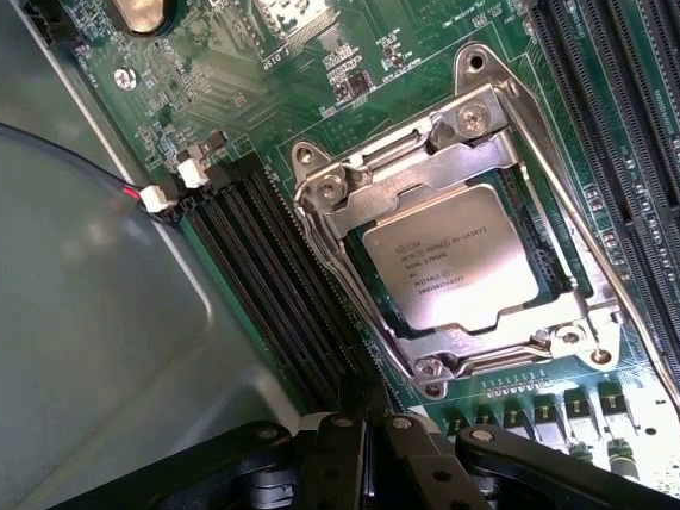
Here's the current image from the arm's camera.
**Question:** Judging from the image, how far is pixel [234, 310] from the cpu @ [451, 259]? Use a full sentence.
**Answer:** In the real scene, pixel [234, 310] and the cpu @ [451, 259] are separated by 0.094 meters, point to point.

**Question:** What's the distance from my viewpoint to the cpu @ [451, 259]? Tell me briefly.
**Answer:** The scene depth at the cpu @ [451, 259] is 0.141 meters.

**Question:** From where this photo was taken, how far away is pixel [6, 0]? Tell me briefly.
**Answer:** Measured from the camera, pixel [6, 0] is 0.154 meters away.

